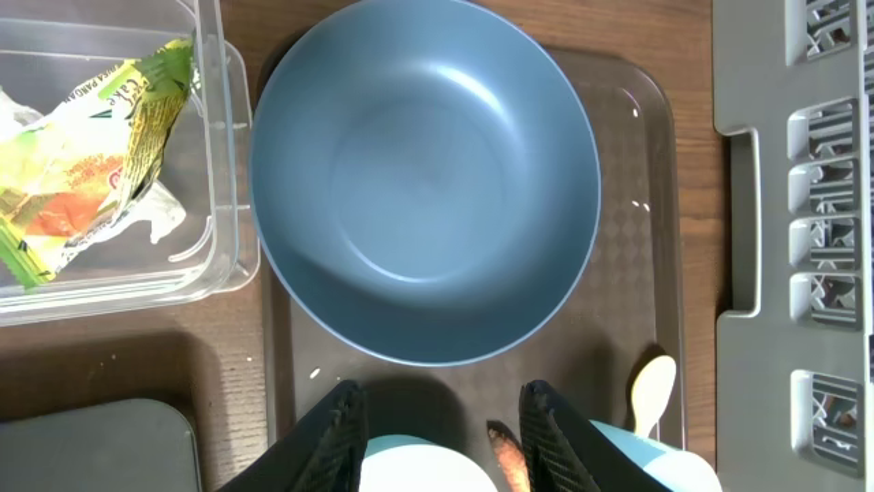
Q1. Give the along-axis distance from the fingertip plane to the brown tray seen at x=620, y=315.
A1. 21.2 cm

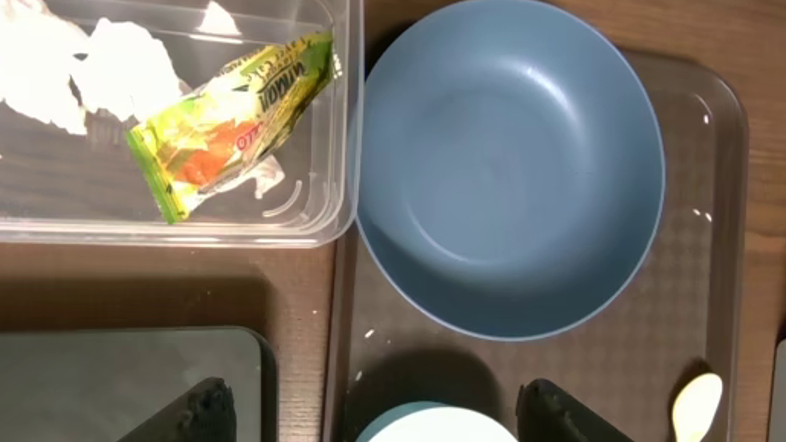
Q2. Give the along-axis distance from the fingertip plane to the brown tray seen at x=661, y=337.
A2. 22.4 cm

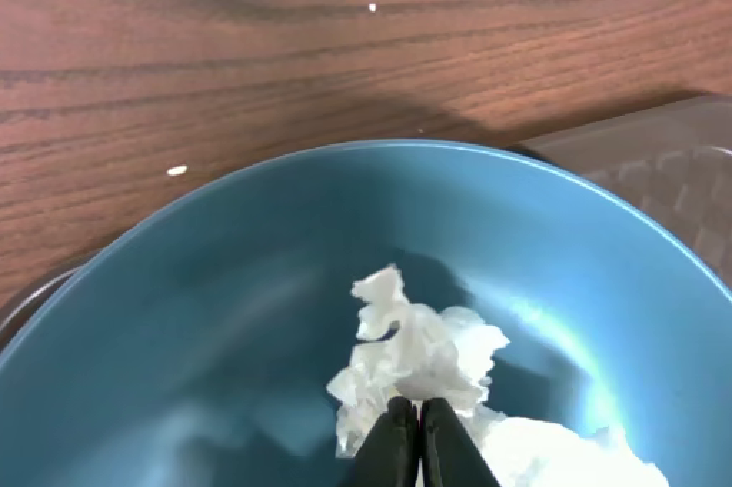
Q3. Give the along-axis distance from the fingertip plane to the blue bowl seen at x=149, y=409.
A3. 2.5 cm

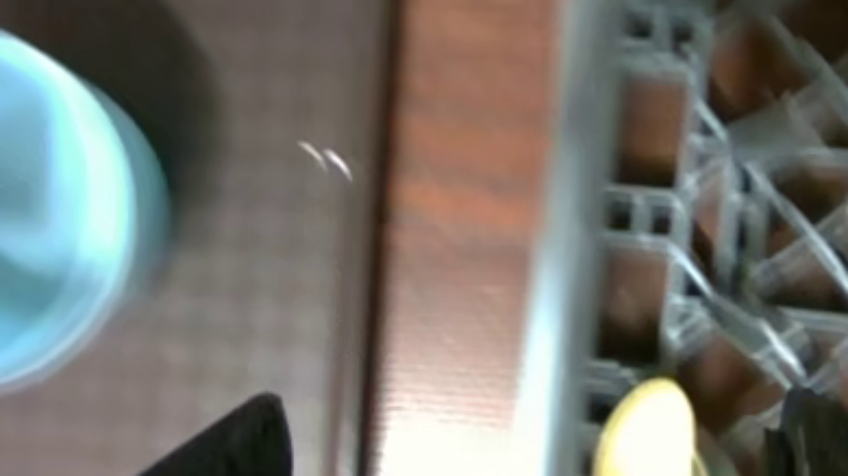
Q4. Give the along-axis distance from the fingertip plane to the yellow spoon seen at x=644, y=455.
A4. 10.0 cm

